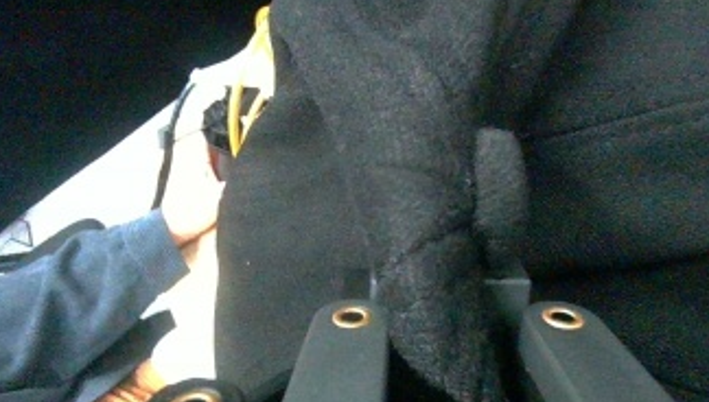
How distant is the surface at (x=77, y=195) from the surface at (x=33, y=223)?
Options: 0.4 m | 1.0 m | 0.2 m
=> 0.2 m
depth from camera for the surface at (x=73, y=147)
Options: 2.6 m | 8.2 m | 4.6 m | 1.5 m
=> 1.5 m
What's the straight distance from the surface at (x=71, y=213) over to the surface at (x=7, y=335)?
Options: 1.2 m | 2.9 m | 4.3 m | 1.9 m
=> 1.2 m
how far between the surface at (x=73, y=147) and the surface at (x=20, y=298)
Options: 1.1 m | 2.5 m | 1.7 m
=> 1.1 m
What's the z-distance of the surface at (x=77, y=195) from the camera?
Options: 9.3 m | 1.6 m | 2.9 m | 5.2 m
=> 1.6 m
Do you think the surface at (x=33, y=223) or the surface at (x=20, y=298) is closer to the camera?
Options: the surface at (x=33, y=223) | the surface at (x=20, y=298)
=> the surface at (x=20, y=298)
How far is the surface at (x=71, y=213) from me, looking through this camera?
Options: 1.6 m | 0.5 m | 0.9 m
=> 1.6 m
